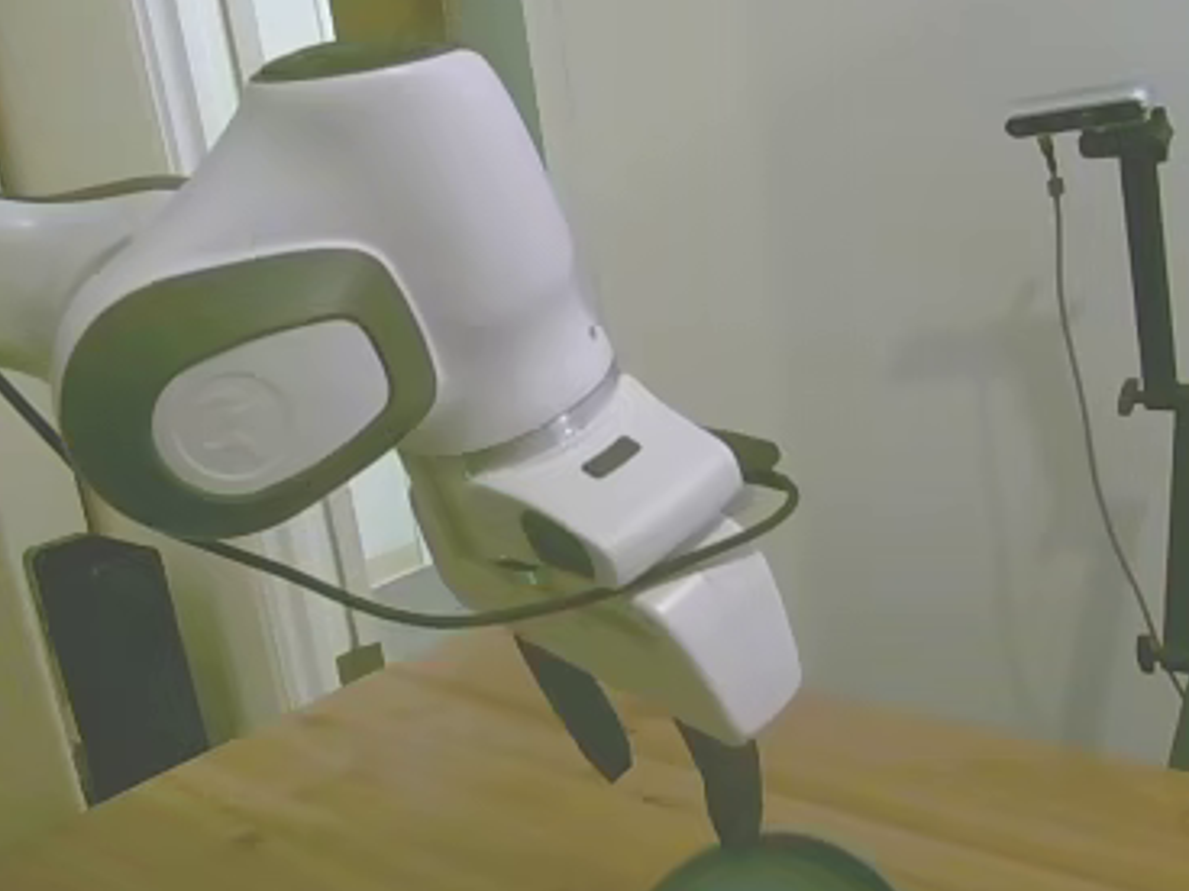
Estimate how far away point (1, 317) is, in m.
0.451
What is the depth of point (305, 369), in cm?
37.4
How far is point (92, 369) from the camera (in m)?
0.361
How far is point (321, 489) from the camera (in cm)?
39.8
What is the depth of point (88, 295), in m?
0.374
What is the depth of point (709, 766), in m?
0.496
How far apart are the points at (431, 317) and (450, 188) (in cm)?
4.1
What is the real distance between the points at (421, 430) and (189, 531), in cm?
8.1
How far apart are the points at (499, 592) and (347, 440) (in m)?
0.162
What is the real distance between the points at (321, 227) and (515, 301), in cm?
6.5
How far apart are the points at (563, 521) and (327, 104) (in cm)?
14.7
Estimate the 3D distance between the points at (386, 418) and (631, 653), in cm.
13.6
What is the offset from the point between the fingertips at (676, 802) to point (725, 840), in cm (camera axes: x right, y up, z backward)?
2.0, -0.4, 4.9
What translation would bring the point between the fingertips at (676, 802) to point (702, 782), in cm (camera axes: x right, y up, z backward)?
1.0, 2.5, 6.6
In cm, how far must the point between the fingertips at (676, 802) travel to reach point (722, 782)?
7.3
